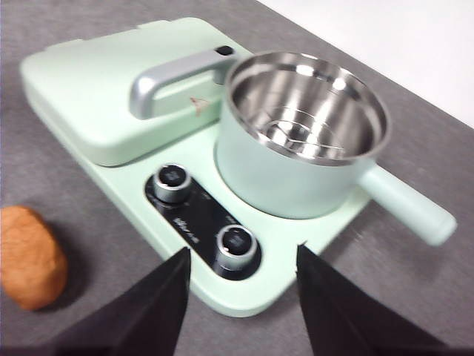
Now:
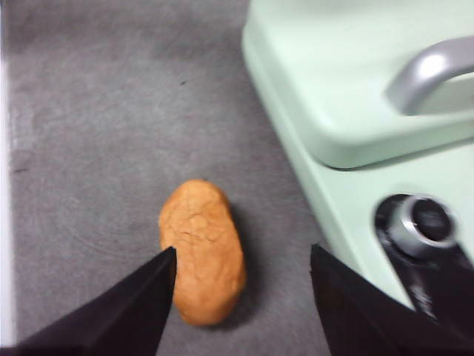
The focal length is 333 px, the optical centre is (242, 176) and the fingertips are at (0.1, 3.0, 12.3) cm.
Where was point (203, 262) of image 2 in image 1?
[22, 256]
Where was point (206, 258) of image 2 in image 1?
[24, 253]
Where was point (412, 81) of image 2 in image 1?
[138, 97]
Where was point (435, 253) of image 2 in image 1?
[183, 194]
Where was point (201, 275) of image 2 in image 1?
[23, 265]
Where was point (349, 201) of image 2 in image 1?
[127, 184]
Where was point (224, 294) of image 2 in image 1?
[44, 271]
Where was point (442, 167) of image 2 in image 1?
[186, 147]
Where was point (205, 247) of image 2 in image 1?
[22, 247]
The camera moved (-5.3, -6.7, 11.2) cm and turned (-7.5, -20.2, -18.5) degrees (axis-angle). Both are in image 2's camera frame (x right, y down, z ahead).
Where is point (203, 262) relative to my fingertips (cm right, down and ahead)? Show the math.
Same point in image 1: (22, 256)
Lens distortion: small
With the camera's turn undone = (22, 256) rotated by (7.5, 20.2, 18.5) degrees = (159, 158)
Shift in y = 158 - 262 = -104 px
Pixels from centre = 158 - 176 = -18 px
Depth = (focal length · move down - pixels from centre · move ahead) / shift = (333 · (-6.7) - (-18) · 11.2) / (-104) = (-2231.1 - (-201.6)) / (-104) = -2029.5 / (-104) = 19.5 cm
Right of the camera = (x - centre x) · depth / focal length = (203 - 242) · 19.5 / 333 = -2.3 cm
Down from the camera = (y - centre y) · depth / focal length = (262 - 176) · 19.5 / 333 = 5.0 cm
From the fingertips = (right, down, depth) - fingertips = (-2.3, 5.0, 19.5) - (0.1, 3.0, 12.3) = (-2.4, 2.0, 7.2) cm
Between the fingers? no
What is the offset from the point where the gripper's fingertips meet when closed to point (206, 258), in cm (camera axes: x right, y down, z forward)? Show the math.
Same point in image 1: (24, 253)
Lens distortion: small
With the camera's turn undone = (24, 253) rotated by (7.5, 20.2, 18.5) degrees = (161, 156)
Shift in y = 156 - 258 = -102 px
Pixels from centre = 156 - 176 = -20 px
Depth = (focal length · move down - pixels from centre · move ahead) / shift = (333 · (-6.7) - (-20) · 11.2) / (-102) = (-2231.1 - (-224)) / (-102) = -2007.1 / (-102) = 19.7 cm
Right of the camera = (x - centre x) · depth / focal length = (206 - 242) · 19.7 / 333 = -2.1 cm
Down from the camera = (y - centre y) · depth / focal length = (258 - 176) · 19.7 / 333 = 4.9 cm
From the fingertips = (right, down, depth) - fingertips = (-2.1, 4.9, 19.7) - (0.1, 3.0, 12.3) = (-2.2, 1.9, 7.4) cm
Between the fingers? no
